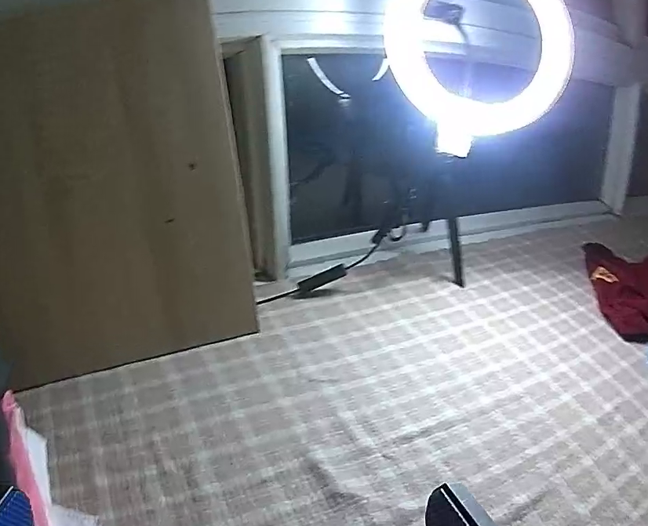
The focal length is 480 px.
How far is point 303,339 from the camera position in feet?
1.812

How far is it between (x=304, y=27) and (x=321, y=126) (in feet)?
0.566

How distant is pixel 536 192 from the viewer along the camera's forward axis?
0.920 metres

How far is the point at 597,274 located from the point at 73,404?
2.557 feet

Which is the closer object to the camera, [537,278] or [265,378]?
[265,378]

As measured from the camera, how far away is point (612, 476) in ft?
1.210

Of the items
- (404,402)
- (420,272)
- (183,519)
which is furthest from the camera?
(420,272)

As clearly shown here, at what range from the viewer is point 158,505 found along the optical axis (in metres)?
0.334

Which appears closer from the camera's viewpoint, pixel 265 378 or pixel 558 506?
pixel 558 506

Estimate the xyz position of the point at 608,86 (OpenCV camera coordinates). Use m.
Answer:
(0.649, -0.414, 0.895)

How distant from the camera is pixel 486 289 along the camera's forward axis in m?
0.671

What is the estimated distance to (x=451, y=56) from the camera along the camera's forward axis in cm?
61.3

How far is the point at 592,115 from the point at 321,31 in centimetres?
70.6

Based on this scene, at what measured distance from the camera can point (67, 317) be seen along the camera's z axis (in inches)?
18.64

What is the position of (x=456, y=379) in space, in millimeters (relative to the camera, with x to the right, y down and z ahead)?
(145, 119, 492)

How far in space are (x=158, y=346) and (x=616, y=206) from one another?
1075 millimetres

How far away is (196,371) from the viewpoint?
1.615 ft

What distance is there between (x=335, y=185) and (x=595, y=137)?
2.199 ft

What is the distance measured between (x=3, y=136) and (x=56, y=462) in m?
0.343

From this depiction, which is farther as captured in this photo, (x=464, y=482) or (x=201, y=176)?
(x=201, y=176)

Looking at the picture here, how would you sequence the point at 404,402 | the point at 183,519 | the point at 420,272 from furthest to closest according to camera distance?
1. the point at 420,272
2. the point at 404,402
3. the point at 183,519

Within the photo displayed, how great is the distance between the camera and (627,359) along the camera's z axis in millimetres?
532

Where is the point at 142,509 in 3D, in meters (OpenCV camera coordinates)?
(-0.141, 0.196, 0.328)
